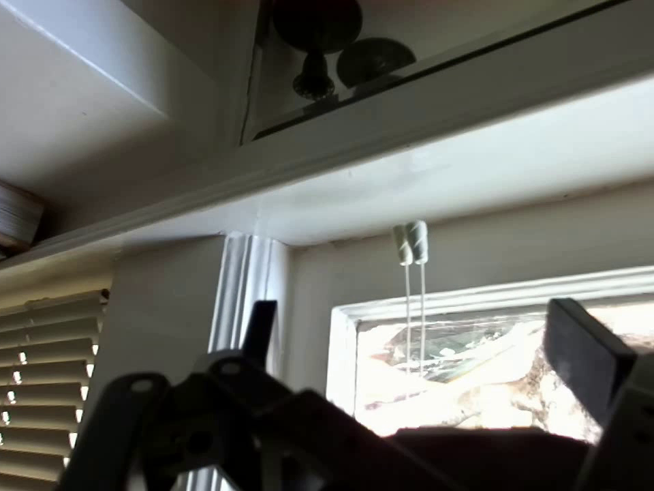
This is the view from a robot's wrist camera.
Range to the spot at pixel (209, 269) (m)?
0.356m
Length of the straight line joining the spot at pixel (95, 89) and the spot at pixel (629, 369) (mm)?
346mm
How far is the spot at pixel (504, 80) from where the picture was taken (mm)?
264mm
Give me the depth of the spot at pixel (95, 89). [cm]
34.0cm
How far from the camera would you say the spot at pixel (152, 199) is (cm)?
42.1cm
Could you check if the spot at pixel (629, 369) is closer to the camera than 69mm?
nope
